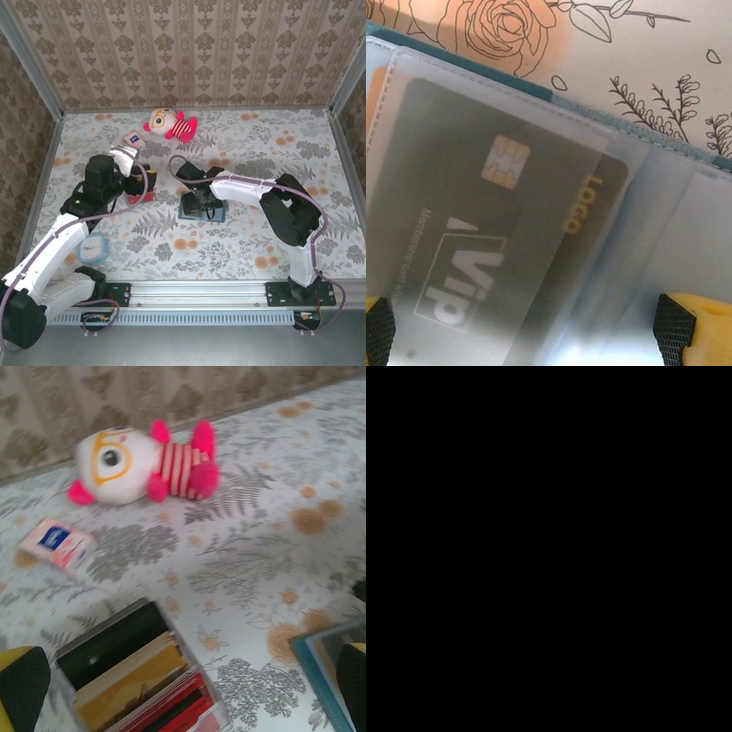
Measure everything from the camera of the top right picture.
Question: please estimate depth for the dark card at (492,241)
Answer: Approximately 0.086 m

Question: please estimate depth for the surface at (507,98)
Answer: Approximately 0.080 m

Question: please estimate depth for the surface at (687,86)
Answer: Approximately 0.090 m

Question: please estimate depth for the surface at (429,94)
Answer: Approximately 0.078 m

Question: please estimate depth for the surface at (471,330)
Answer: Approximately 0.092 m

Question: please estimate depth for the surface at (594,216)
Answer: Approximately 0.086 m

